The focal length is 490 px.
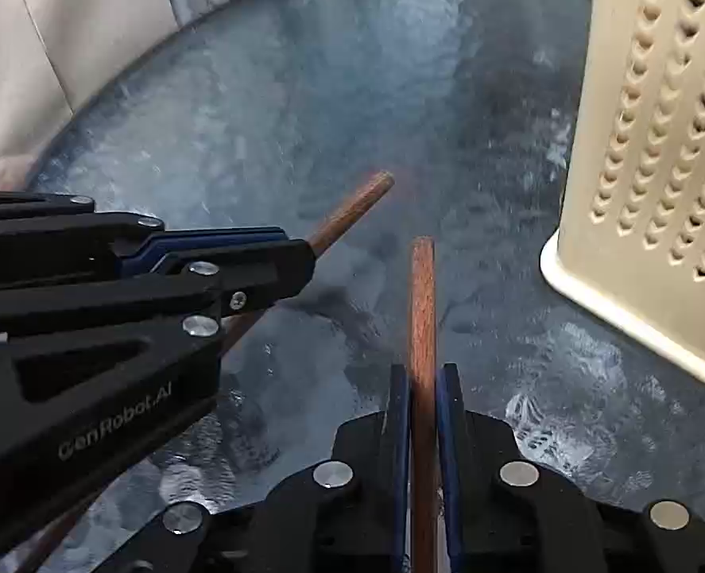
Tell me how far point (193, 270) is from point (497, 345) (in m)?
0.09

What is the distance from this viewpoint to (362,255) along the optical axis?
178mm

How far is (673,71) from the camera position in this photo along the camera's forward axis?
2.93 inches

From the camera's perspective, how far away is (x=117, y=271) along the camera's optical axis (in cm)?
11.8

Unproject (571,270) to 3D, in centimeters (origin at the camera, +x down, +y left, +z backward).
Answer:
(-0.4, -6.9, -14.4)

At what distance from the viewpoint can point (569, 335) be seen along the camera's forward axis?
0.15m

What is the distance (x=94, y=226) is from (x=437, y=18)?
0.27 metres

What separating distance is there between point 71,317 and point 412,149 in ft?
0.55

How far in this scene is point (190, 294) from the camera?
10.3 centimetres

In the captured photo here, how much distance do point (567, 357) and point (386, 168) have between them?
0.11 meters

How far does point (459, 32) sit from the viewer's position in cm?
27.9

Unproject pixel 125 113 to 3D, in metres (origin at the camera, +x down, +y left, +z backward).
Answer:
(-0.105, 0.146, -0.271)

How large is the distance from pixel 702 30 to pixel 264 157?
190 millimetres

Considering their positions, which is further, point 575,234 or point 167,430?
point 575,234

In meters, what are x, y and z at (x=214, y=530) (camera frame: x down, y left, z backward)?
(0.040, 0.024, -0.072)

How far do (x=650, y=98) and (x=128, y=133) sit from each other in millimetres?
264

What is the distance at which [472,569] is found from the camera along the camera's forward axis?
6.7 cm

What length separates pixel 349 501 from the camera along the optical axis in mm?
77

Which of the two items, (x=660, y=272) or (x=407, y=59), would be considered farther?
(x=407, y=59)

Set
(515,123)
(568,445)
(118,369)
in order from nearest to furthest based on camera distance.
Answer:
1. (118,369)
2. (568,445)
3. (515,123)

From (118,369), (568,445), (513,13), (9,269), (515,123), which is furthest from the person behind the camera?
(513,13)

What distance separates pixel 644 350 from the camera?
138 mm

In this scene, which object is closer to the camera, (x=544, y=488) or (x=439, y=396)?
(x=544, y=488)
